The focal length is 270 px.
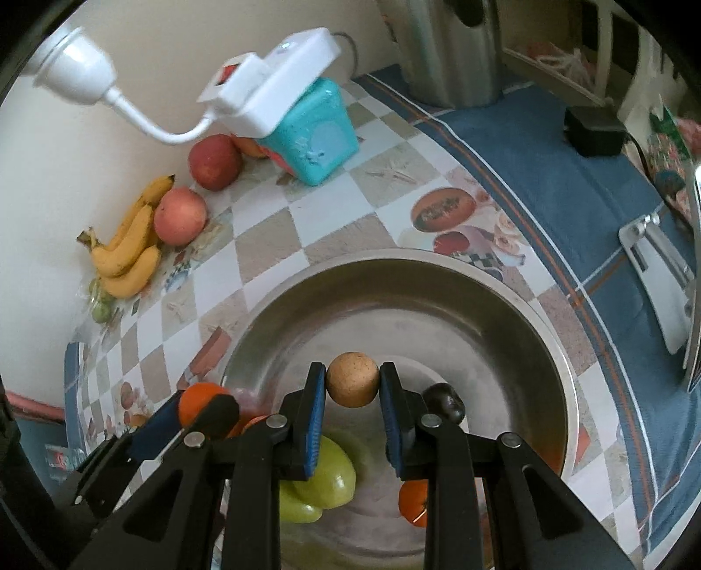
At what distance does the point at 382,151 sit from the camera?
0.737 feet

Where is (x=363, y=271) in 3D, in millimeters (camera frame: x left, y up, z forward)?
(-9, 18, 163)

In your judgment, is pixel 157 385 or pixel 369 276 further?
pixel 157 385

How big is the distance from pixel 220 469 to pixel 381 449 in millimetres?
114

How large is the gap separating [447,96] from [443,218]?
0.17 metres

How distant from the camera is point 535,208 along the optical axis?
159 mm

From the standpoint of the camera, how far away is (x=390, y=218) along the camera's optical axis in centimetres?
19.8

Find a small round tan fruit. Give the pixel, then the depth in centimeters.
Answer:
(353,379), 10.7 centimeters

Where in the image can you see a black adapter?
[594,132]

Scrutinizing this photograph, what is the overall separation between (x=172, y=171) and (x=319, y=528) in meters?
0.47

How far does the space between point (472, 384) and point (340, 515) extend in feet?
0.41

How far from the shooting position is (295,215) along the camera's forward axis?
23.2cm

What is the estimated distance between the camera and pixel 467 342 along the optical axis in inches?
5.88

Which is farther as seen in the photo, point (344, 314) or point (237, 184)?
point (237, 184)

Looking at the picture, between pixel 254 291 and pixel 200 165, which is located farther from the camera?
pixel 200 165

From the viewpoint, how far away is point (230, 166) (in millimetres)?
276

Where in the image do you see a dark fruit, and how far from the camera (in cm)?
(443, 401), 12.7 cm

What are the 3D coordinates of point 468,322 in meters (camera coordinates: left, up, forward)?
(-0.071, -0.013, 0.148)

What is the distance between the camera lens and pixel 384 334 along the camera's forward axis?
17.1 centimetres

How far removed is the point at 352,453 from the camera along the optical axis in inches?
6.11
